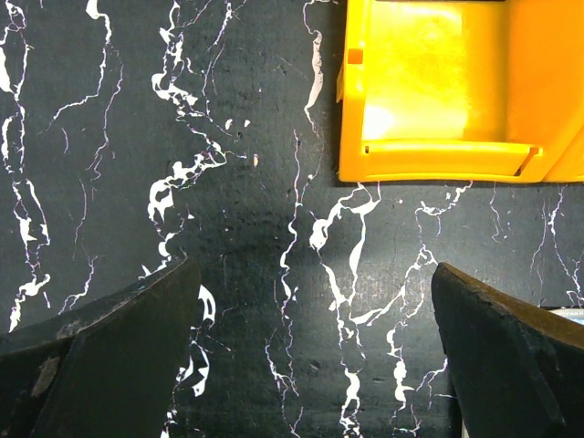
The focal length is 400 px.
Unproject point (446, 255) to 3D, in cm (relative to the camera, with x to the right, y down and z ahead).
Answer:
(10.4, 2.4, 25.8)

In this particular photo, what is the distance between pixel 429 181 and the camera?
254 mm

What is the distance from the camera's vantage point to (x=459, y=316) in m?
0.12

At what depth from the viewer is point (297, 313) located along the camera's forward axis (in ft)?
0.87

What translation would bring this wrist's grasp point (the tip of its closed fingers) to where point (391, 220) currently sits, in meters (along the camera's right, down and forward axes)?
(0.058, -0.018, 0.109)

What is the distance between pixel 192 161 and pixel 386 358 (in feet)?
0.61

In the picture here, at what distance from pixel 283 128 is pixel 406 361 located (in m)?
0.18

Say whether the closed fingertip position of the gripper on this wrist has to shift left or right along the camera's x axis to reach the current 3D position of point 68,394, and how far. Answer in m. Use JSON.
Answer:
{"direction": "left", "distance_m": 0.050}

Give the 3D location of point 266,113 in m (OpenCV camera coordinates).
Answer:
(-0.016, -0.068, 0.256)

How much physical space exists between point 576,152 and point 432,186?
3.23 inches

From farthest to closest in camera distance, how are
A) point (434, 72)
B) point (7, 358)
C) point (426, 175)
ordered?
point (434, 72) → point (426, 175) → point (7, 358)

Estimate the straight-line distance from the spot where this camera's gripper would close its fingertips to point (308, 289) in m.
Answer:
0.12

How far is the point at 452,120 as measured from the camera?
24.7 centimetres

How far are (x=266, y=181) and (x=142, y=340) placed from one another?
6.49 inches

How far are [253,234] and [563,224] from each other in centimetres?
20.9

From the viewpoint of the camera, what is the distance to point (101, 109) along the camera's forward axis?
0.26 meters

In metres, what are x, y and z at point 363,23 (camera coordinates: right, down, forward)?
(0.033, -0.090, 0.179)

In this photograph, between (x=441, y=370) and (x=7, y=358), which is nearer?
(x=7, y=358)

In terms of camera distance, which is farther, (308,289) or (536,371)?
(308,289)

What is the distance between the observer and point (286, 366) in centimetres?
27.0

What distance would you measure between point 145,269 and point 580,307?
0.977 ft

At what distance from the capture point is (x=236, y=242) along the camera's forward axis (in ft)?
0.87

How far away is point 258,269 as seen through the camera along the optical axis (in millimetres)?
265

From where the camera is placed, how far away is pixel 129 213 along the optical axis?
0.871 feet

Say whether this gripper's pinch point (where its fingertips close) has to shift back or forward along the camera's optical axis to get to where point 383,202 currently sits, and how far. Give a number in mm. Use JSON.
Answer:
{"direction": "forward", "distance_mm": 108}

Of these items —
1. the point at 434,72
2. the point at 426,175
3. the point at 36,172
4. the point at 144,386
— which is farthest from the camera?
the point at 36,172
